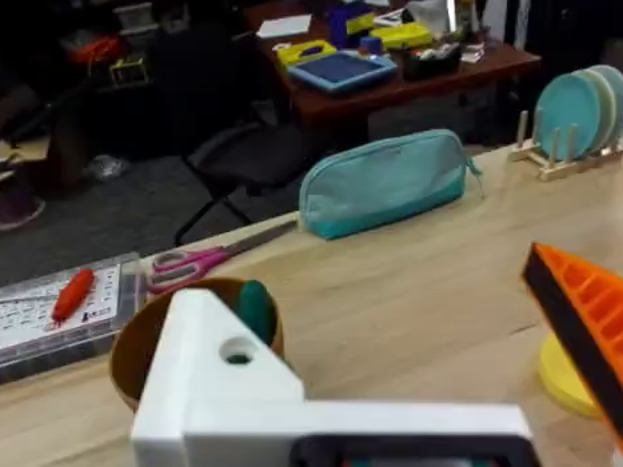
The true width of the teal pouch at <386, 180> is 10.6 cm.
The depth of the teal pouch at <386, 180> is 62.2 cm.
The estimate for the length of the teal pouch at <386, 180> is 23.5 cm.
